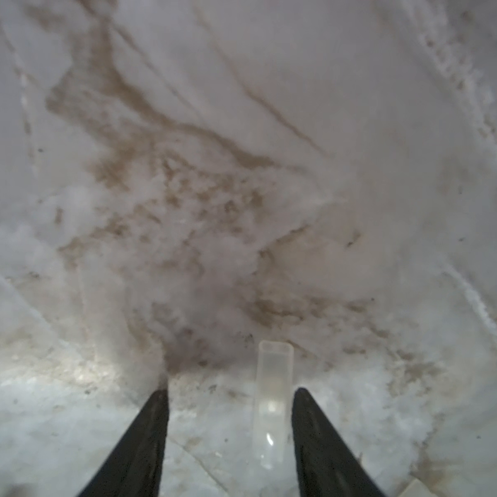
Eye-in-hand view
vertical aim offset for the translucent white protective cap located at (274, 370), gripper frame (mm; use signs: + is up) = 6
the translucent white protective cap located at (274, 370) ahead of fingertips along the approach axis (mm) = 9
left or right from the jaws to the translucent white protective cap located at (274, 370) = right
